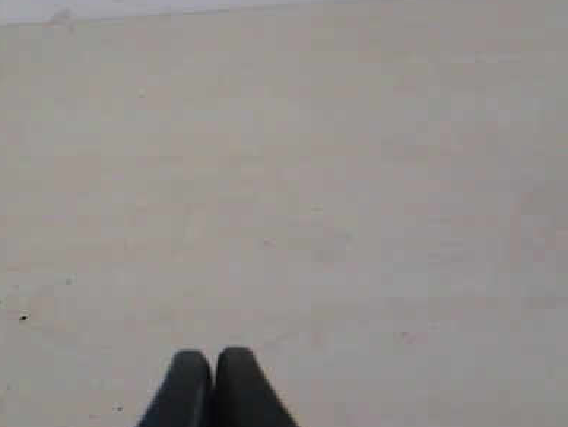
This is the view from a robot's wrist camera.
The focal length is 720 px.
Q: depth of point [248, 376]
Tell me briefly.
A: In this image, the depth of point [248, 376] is roughly 106 millimetres.
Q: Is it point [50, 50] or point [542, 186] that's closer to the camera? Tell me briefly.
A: Of the two, point [50, 50] and point [542, 186], the one nearest the camera is point [542, 186].
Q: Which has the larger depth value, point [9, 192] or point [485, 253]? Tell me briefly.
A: When point [9, 192] and point [485, 253] are compared by camera distance, the farther is point [9, 192].
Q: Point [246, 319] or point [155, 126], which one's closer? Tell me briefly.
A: Of point [155, 126] and point [246, 319], the shallower in depth is point [246, 319].
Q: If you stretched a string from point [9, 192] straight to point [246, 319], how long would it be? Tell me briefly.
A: Straight-line distance, point [9, 192] to point [246, 319]: 198 millimetres.
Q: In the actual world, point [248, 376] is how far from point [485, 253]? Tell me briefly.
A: The distance from point [248, 376] to point [485, 253] is 304 millimetres.
